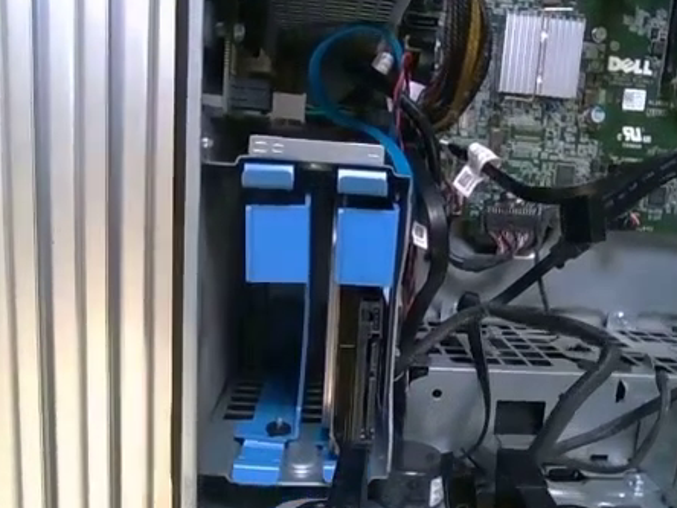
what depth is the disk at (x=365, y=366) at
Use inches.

8.5 inches

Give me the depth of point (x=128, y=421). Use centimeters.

37.0 centimeters

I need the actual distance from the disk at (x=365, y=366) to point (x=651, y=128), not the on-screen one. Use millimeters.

234 millimeters

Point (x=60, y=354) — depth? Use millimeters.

362 millimeters

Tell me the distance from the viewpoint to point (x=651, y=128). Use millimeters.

334 millimeters

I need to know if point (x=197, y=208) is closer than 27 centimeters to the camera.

Yes

